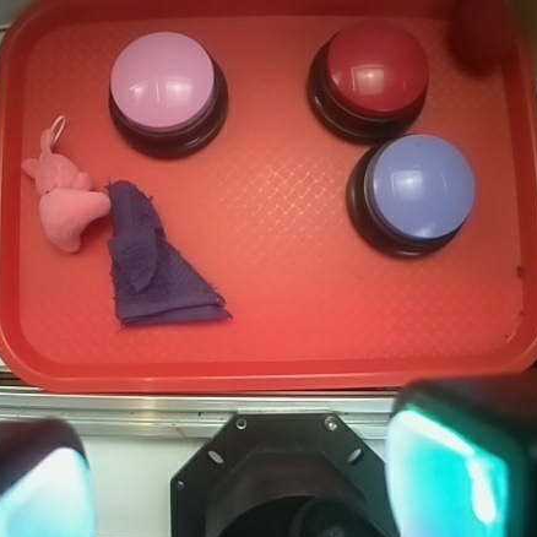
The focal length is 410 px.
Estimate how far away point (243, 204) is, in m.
0.29
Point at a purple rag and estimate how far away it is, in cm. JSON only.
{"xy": [158, 288], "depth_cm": 27.7}
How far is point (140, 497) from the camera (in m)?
0.28
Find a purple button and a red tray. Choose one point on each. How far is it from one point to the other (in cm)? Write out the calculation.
Purple button: at (163, 72), depth ~ 26.4 cm
Red tray: at (332, 313), depth ~ 29.0 cm
Offset across the image ~ 19.9 cm
Depth offset = 29.0 - 26.4 = 2.6 cm
Straight-line distance = sqrt(offset across the image**2 + depth offset**2) = sqrt(19.9**2 + 2.6**2) = 20.1 cm
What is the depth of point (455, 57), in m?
0.30
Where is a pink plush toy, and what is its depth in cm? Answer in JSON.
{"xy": [71, 205], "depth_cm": 25.5}
